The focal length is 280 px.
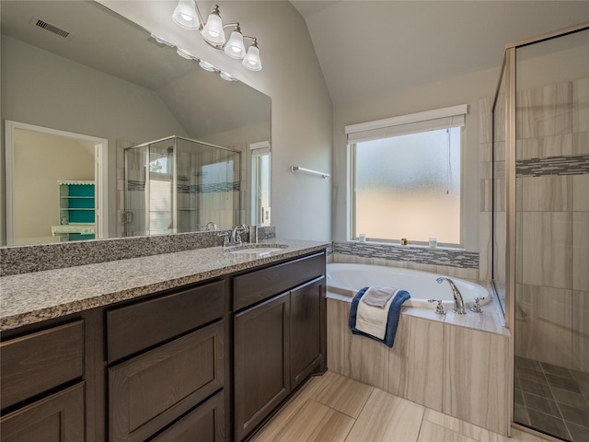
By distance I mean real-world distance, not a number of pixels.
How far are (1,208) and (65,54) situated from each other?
0.66m

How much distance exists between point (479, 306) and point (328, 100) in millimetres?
2407

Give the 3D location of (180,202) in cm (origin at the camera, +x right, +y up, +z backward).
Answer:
(-66, 11, -160)

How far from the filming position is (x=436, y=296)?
241cm

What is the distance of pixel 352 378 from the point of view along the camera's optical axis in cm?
186

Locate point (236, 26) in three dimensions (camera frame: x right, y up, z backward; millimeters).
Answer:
(-362, 1223, -1741)

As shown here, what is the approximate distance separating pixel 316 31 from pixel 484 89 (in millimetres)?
1595

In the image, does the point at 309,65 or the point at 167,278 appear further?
the point at 309,65

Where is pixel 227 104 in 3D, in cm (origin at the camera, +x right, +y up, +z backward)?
(-46, 80, -190)

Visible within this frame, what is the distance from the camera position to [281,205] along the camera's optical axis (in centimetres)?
235

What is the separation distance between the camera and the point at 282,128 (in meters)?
2.34

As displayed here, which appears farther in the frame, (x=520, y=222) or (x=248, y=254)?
(x=520, y=222)

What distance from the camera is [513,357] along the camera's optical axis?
4.69 ft

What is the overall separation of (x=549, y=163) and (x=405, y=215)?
3.80ft

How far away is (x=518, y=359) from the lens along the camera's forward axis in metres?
1.54

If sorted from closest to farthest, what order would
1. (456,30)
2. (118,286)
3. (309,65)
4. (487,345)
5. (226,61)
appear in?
1. (118,286)
2. (487,345)
3. (226,61)
4. (456,30)
5. (309,65)

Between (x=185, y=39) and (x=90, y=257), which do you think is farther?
(x=185, y=39)

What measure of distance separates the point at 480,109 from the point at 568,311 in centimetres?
166

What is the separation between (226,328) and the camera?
1137mm

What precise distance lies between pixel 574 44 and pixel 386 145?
1476 mm

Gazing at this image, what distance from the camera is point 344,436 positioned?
1388 mm

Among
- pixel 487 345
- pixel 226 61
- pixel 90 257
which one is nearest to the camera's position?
pixel 90 257

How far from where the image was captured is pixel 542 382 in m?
1.65
